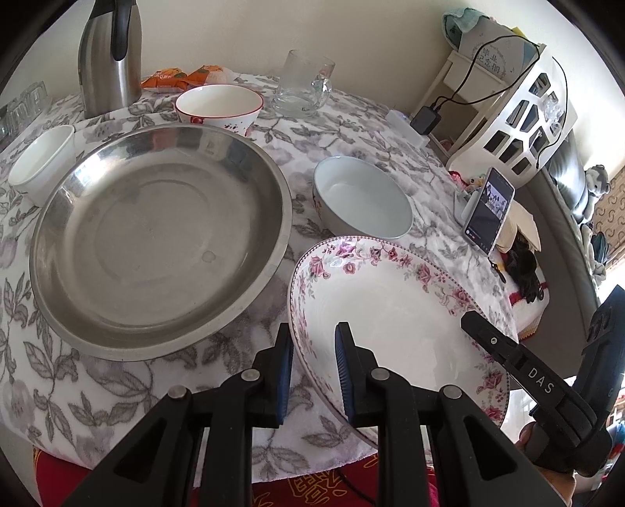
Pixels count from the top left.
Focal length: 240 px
[request] Has the large steel dish seen at 156,241 got more than 10cm of space between it and the camera? (yes/no)
[reply] Yes
[request] For this image, determine the depth of the red-rimmed strawberry bowl seen at 218,105.
[reply] 26.9cm
[request] Estimate the distance from the camera to the surface at 154,361.
[reply] 14.8cm
[request] Tell me how far it is between the large steel dish seen at 156,241 and the red-rimmed strawberry bowl seen at 218,105.
[reply] 23.7cm
[request] What is the range offset of the surface at 221,174 behind the surface at 327,368?
[reply] 8.2cm
[request] In terms of distance to the camera, which is greater: the surface at 483,221 or the surface at 393,227?
[reply] The surface at 483,221
